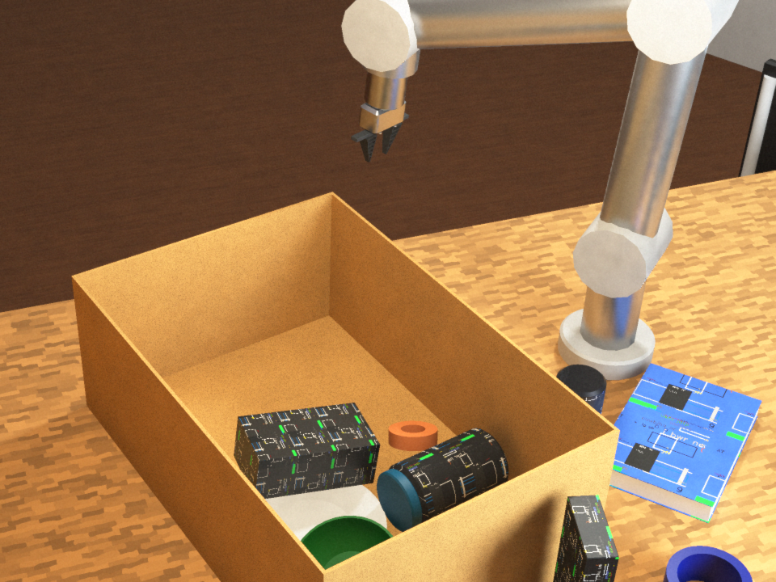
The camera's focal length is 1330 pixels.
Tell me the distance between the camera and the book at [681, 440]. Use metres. 1.78 m
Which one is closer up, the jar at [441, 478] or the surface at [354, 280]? the jar at [441, 478]
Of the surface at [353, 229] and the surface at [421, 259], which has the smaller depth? the surface at [353, 229]
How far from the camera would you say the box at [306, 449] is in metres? 1.64 m
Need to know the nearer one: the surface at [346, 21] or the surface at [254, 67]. the surface at [346, 21]
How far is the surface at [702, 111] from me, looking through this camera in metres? 4.34 m
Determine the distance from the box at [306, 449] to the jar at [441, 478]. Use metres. 0.17 m
